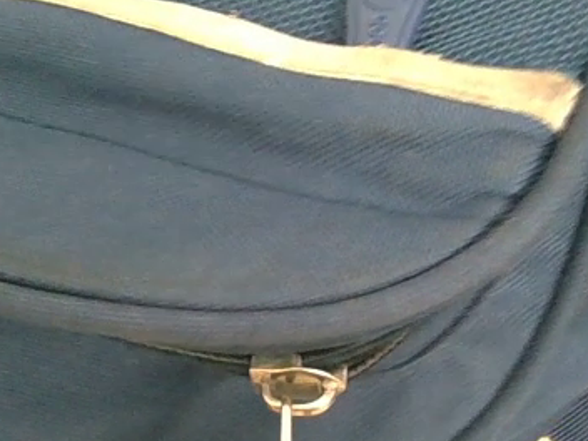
Input: I want to know how far point (248, 258) is from the camera. A rough figure will do.
Output: 0.09 m
Input: Could you estimate how far point (473, 104) is from the camera? A rough figure will do.
Output: 0.10 m
Input: Along the viewing direction, how far away is point (181, 386)? A rough figure will do.
Output: 0.12 m
Input: What's the range from the camera to point (433, 263)? A rough figure will do.
Output: 0.09 m
